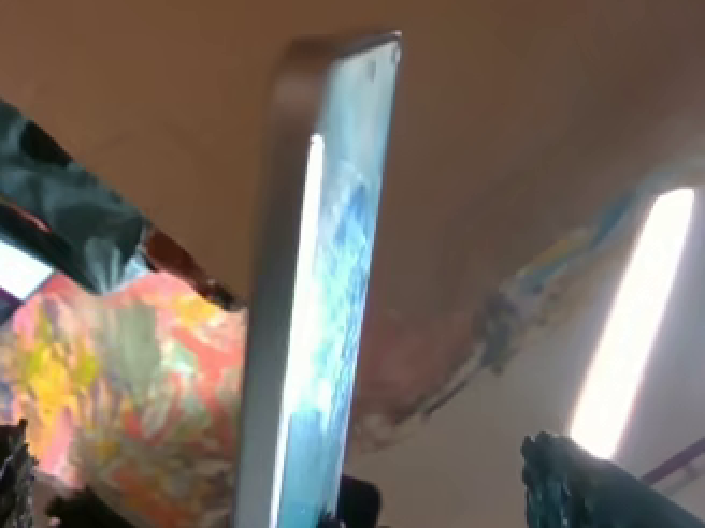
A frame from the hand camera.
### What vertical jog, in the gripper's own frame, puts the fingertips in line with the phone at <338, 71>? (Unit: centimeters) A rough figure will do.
5 centimeters up.

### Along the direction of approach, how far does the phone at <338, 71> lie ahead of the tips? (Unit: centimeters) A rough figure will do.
2 centimeters forward.

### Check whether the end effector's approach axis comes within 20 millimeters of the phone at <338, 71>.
no

